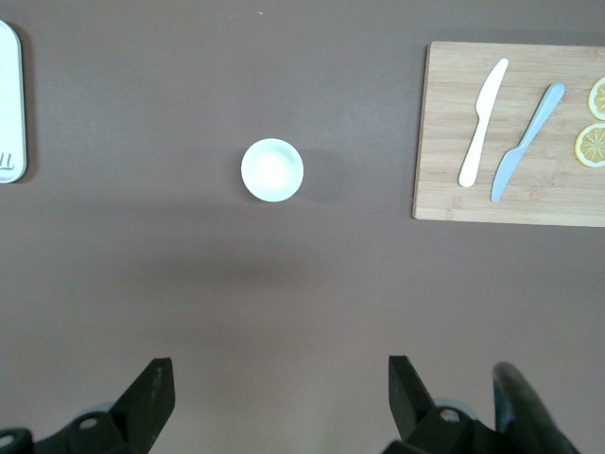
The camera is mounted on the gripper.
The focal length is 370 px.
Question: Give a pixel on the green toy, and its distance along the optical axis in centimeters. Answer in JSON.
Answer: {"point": null, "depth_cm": null}

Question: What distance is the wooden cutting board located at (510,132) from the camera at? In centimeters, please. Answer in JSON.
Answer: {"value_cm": 49.4}

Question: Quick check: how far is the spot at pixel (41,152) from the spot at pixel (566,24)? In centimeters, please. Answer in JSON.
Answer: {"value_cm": 74.9}

